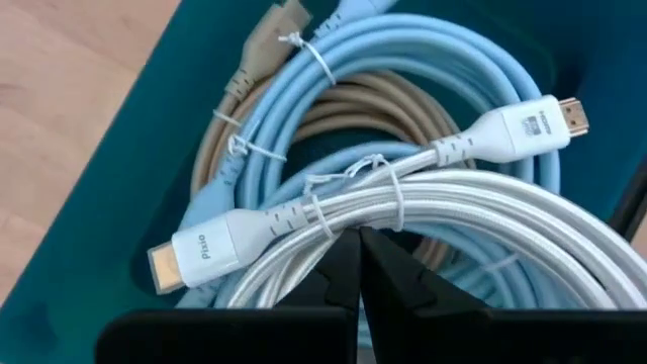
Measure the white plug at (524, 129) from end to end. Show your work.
True size ≈ 5.5 cm
Edge pixels: (438, 153), (583, 113)
Size in pixels = sqrt((583 - 438)^2 + (153 - 113)^2) = 150 px
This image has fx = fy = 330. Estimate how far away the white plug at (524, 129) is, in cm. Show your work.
Depth = focal length * true size / size in pixels = 330 * 5.5 / 150 = 12.1 cm
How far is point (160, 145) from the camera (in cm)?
17.2
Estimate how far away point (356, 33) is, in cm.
12.9
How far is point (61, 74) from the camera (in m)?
0.167
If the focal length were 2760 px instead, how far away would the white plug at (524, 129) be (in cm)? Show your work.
Depth = focal length * true size / size in pixels = 2760 * 5.5 / 150 = 101.2 cm
